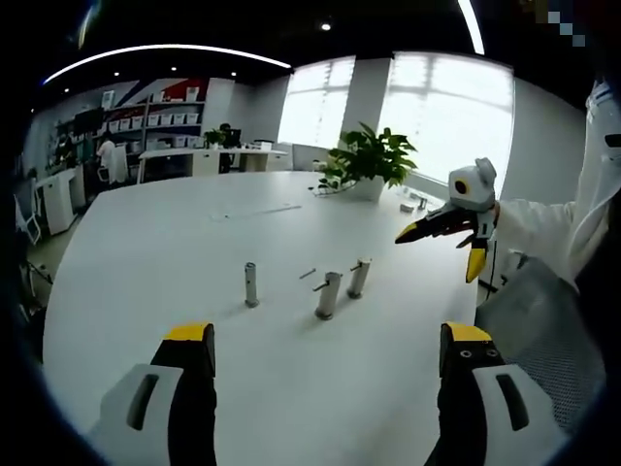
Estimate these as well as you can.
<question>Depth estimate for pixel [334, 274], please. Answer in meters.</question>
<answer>0.246 meters</answer>
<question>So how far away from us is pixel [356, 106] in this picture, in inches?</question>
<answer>102.4 inches</answer>
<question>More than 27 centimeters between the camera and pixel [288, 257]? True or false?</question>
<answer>true</answer>
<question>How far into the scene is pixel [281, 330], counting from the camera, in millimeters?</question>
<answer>228 millimeters</answer>
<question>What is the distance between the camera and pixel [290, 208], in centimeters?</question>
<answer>64.1 centimeters</answer>
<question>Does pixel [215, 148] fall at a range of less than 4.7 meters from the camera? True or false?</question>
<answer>true</answer>
